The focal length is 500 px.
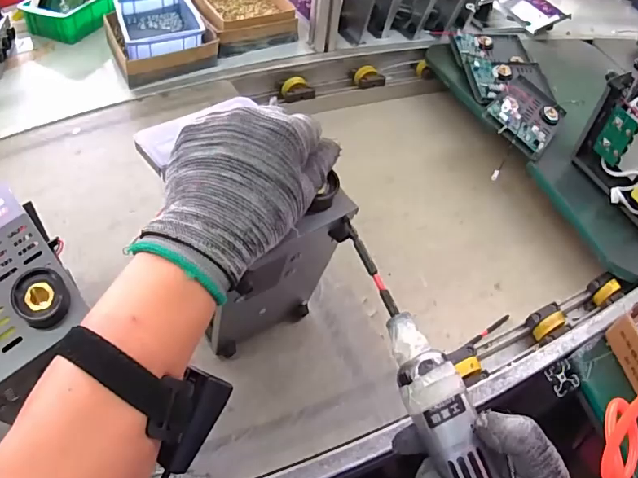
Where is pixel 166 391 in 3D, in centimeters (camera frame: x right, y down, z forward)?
(-8.0, 8.2, 24.9)

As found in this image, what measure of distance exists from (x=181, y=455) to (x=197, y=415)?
1.16 inches

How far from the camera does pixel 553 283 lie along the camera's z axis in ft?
2.309

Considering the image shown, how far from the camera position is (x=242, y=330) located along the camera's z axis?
0.504m

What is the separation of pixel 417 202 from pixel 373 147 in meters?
0.155

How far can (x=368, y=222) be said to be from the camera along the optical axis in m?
0.757

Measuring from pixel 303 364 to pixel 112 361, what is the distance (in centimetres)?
29.6

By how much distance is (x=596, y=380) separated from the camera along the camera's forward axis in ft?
1.746

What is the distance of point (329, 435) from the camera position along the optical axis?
0.461 metres

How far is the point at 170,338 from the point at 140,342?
0.017 metres

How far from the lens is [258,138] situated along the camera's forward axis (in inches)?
11.79

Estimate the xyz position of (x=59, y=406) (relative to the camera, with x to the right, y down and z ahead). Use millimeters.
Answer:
(-127, 83, 213)

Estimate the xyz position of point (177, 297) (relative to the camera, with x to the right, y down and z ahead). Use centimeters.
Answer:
(-7.6, 3.2, 26.3)

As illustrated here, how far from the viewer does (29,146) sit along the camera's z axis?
0.656 metres

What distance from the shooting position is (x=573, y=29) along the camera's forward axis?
112.4 cm

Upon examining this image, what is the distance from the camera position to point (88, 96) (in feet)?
2.487

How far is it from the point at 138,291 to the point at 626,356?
56.9 centimetres
